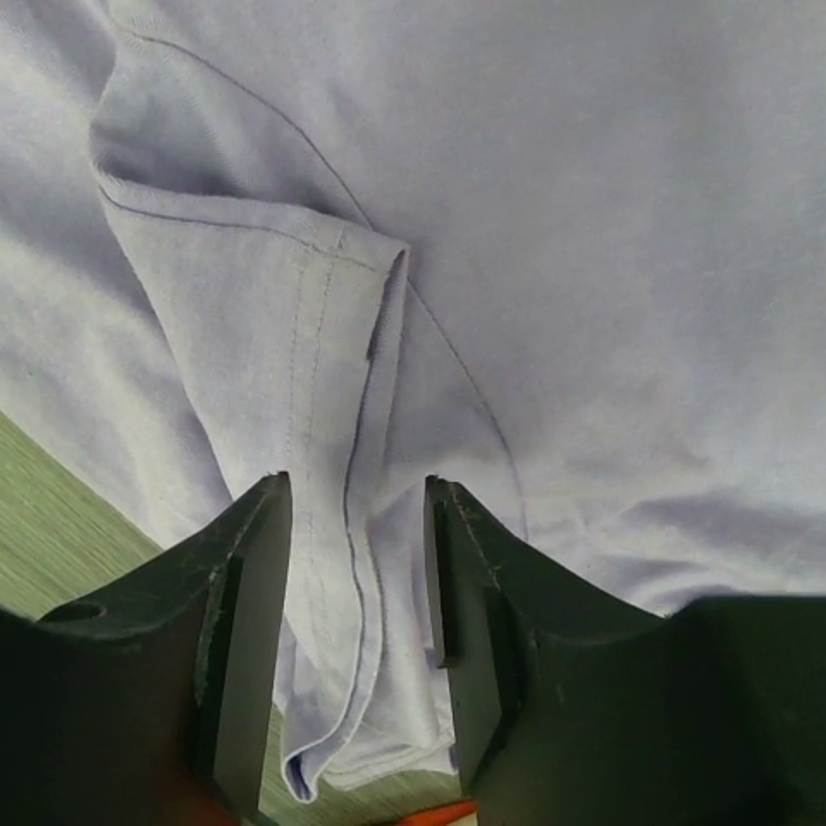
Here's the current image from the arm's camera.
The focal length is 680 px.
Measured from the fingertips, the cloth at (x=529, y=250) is 71 millimetres away.
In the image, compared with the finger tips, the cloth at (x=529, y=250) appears higher.
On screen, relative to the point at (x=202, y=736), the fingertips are higher.
